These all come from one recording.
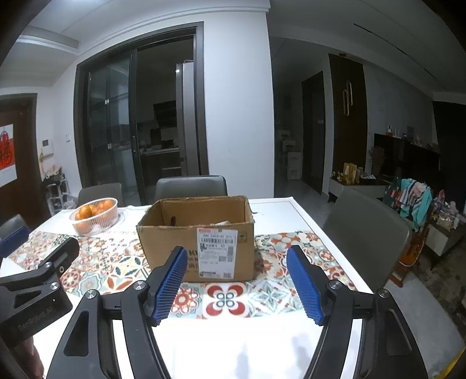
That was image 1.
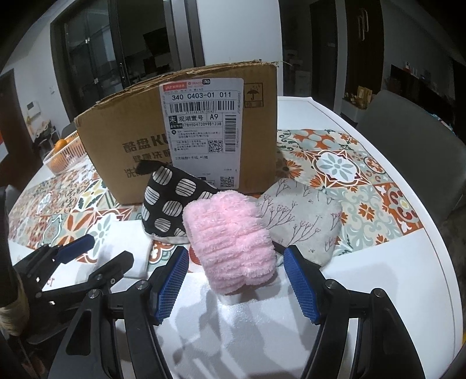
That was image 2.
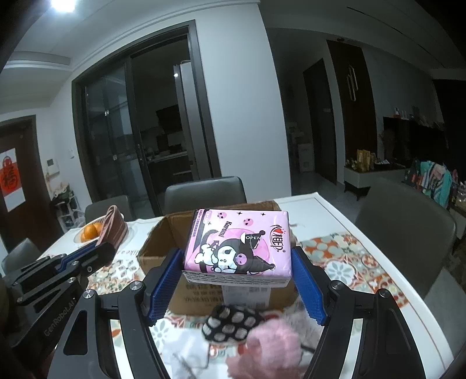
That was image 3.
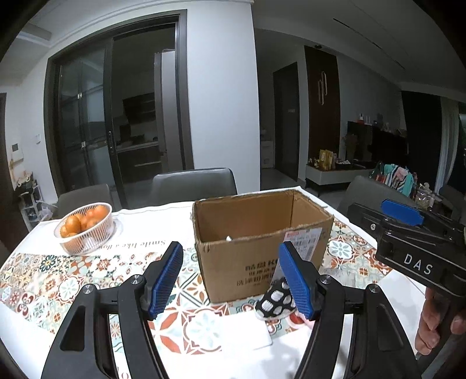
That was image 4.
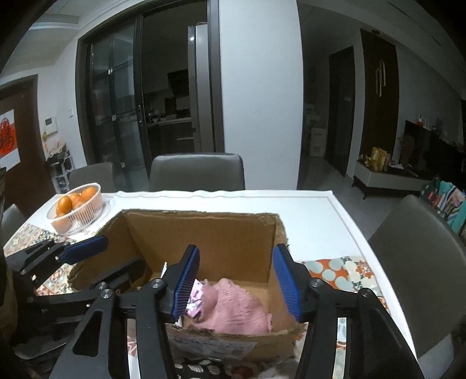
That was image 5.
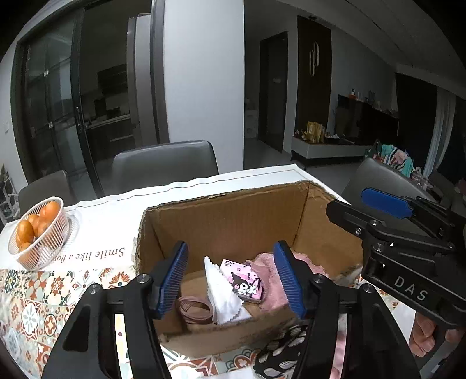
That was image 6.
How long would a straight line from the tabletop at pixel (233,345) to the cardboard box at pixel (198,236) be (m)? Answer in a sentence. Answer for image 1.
The distance separating the tabletop at pixel (233,345) and the cardboard box at pixel (198,236) is roughly 0.21 m.
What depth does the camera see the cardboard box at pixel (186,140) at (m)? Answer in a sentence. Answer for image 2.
The cardboard box at pixel (186,140) lies at roughly 0.16 m from the camera.
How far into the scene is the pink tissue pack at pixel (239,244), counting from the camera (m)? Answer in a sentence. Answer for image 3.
The camera is separated from the pink tissue pack at pixel (239,244) by 0.11 m.
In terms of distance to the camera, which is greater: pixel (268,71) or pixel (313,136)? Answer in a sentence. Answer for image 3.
Looking at pixel (268,71) and pixel (313,136), the one further back is pixel (313,136).
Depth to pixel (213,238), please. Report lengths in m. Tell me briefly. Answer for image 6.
Measured from the camera, pixel (213,238) is 0.24 m away.
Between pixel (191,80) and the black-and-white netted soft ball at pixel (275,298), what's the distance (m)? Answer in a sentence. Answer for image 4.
Measured in 3D, the distance from pixel (191,80) to the black-and-white netted soft ball at pixel (275,298) is 1.48 m.
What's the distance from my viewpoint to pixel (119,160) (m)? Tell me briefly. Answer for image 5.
The image puts pixel (119,160) at a depth of 1.54 m.
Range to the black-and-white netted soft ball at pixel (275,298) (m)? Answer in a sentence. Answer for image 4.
In camera coordinates, the black-and-white netted soft ball at pixel (275,298) has a depth of 0.24 m.
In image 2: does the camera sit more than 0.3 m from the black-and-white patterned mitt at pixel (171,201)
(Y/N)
N
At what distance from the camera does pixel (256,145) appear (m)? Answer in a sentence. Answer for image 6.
Judging by eye, pixel (256,145) is 3.15 m from the camera.
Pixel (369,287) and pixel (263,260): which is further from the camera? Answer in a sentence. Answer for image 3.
Between pixel (369,287) and pixel (263,260), the one lying at greater depth is pixel (369,287).
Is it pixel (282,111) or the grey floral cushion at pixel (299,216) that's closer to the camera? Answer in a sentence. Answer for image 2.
In the depth comparison of pixel (282,111) and the grey floral cushion at pixel (299,216), the closer one is the grey floral cushion at pixel (299,216).
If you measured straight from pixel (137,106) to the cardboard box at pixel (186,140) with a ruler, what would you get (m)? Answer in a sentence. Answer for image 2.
Pixel (137,106) and the cardboard box at pixel (186,140) are 0.06 m apart.
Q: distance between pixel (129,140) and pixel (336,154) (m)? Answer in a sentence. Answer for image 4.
A string stretched from pixel (129,140) to pixel (336,154) would measure 3.85 m.
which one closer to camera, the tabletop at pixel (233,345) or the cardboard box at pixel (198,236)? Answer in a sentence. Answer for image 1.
Of the cardboard box at pixel (198,236) and the tabletop at pixel (233,345), the one nearer the lens is the tabletop.
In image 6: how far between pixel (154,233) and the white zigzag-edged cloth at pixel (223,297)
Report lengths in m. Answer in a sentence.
Pixel (154,233) and the white zigzag-edged cloth at pixel (223,297) sit about 0.11 m from each other.
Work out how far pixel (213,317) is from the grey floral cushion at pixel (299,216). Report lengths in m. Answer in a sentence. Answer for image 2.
Measured in 3D, the distance from pixel (213,317) to the grey floral cushion at pixel (299,216) is 0.13 m.
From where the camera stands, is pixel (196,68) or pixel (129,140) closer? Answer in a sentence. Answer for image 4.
From the camera's viewpoint, the closer of pixel (196,68) and pixel (129,140) is pixel (196,68).
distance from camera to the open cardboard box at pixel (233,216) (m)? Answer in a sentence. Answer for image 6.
From where the picture was taken, the open cardboard box at pixel (233,216) is about 0.23 m away.
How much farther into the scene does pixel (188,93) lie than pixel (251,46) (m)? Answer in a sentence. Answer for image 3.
The depth gap between pixel (251,46) and the farther pixel (188,93) is 0.32 m.
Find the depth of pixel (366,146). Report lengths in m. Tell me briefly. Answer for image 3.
The z-distance from the camera to pixel (366,146) is 2.03 m.
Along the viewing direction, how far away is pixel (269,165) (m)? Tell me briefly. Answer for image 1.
The distance from the camera to pixel (269,165) is 1.59 m.
